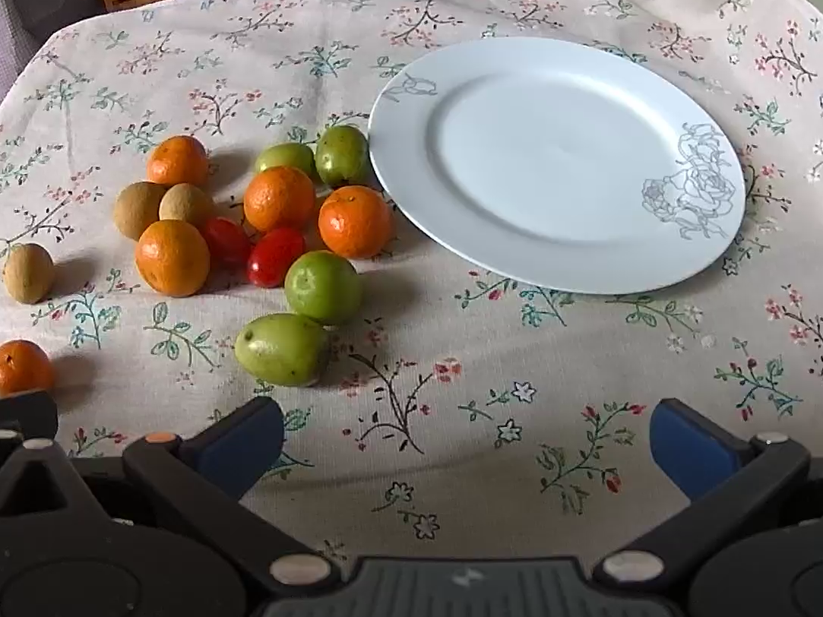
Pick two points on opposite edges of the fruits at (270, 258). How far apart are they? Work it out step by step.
Physical span ≈ 3.0 cm
Endpoints: (253, 283), (293, 227)
Span in pixels = √((293 - 253)² + (283 - 227)²) = 69 px
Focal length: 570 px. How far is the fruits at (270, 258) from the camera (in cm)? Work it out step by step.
Depth = focal length × physical span / span in pixels = 570 × 3.0 / 69 = 24.8 cm
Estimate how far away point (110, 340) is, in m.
0.212
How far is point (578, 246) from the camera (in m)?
0.253
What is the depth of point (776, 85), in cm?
34.0
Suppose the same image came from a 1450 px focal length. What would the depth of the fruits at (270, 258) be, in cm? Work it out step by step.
Depth = focal length × physical span / span in pixels = 1450 × 3.0 / 69 = 63.0 cm
